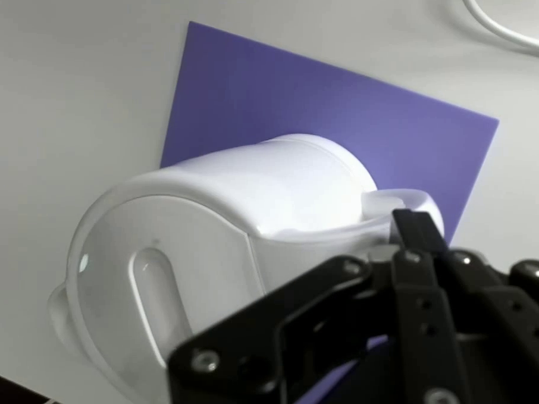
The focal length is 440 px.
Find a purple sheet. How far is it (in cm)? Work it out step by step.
Pixel: (259, 93)
Opposite edges: (175, 93), (478, 171)
Span in pixels = sqrt((478 - 175)^2 + (171 - 93)^2) = 313 px
Real span: about 26.1 cm
Distance from the camera = focal length * real span / span in pixels = 440 * 26.1 / 313 = 36.7 cm
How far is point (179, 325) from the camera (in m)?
0.196
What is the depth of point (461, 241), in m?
0.338
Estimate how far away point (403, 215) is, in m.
0.162
